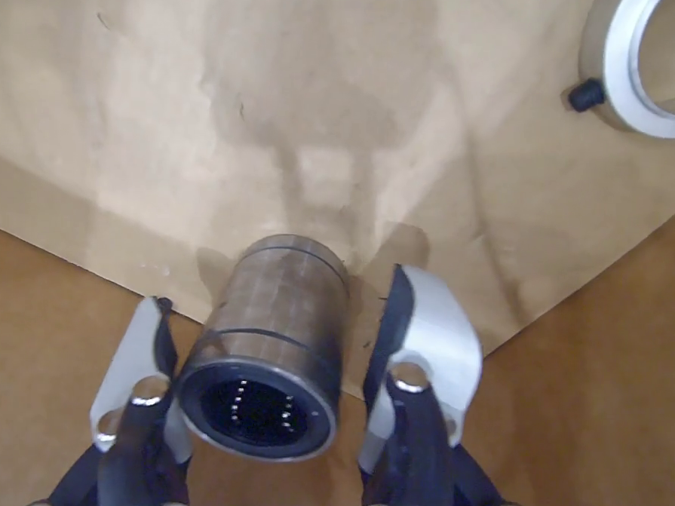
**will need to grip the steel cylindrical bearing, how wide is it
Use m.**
0.044

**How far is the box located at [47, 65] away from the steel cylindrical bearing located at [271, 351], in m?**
0.124

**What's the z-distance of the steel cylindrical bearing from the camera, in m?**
0.097

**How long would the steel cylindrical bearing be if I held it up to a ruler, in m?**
0.081

